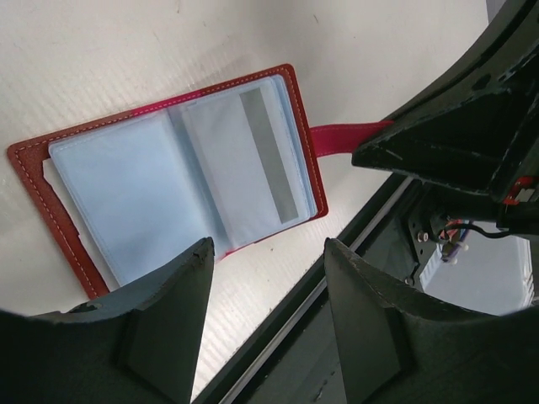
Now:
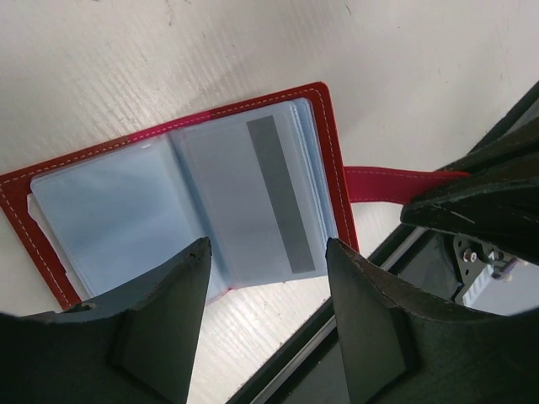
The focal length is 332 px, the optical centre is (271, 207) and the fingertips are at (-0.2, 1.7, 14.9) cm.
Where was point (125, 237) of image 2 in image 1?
[135, 200]
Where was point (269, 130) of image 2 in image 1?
[256, 100]
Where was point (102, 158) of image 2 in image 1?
[112, 129]
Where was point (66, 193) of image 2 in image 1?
[82, 158]
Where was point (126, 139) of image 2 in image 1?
[133, 112]
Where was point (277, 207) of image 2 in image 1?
[265, 163]
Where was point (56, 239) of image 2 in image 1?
[72, 202]
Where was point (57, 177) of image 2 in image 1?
[73, 144]
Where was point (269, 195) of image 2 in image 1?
[259, 154]
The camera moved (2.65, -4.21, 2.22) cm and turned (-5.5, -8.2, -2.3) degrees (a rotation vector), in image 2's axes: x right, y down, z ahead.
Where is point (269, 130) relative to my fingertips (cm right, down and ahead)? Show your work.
Same point in image 1: (256, 100)
Lens distortion: small
Corrected for the turn = (256, 100) rotated by (5.5, 8.2, 2.3) degrees = (309, 63)
Shift in y = 63 − 130 = -67 px
Pixels from centre = 63 − 207 = -144 px
Depth = (focal length × move down − pixels from centre × move ahead) ÷ shift = (332 × (-4.21) − (-144) × 2.22) ÷ (-67) = (-1397.72 − (-319.68)) ÷ (-67) = -1078.04 ÷ (-67) = 16.1 cm
Right of the camera = (x − centre x) × depth ÷ focal length = (269 − 271) × 16.1 ÷ 332 = -0.1 cm
Down from the camera = (y − centre y) × depth ÷ focal length = (130 − 207) × 16.1 ÷ 332 = -3.7 cm
From the fingertips = (right, down, depth) − fingertips = (-0.1, -3.7, 16.1) − (-0.2, 1.7, 14.9) = (0.1, -5.4, 1.2) cm
Between the fingers? no
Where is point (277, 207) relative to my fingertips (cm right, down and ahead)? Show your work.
Same point in image 1: (265, 163)
Lens distortion: small
Corrected for the turn = (265, 163) rotated by (5.5, 8.2, 2.3) degrees = (316, 130)
Shift in y = 130 − 207 = -77 px
Pixels from centre = 130 − 207 = -77 px
Depth = (focal length × move down − pixels from centre × move ahead) ÷ shift = (332 × (-4.21) − (-77) × 2.22) ÷ (-77) = (-1397.72 − (-170.94)) ÷ (-77) = -1226.78 ÷ (-77) = 15.9 cm
Right of the camera = (x − centre x) × depth ÷ focal length = (277 − 271) × 15.9 ÷ 332 = 0.3 cm
Down from the camera = (y − centre y) × depth ÷ focal length = (207 − 207) × 15.9 ÷ 332 = 0.0 cm
From the fingertips = (right, down, depth) − fingertips = (0.3, 0.0, 15.9) − (-0.2, 1.7, 14.9) = (0.5, -1.7, 1.0) cm
Between the fingers? no
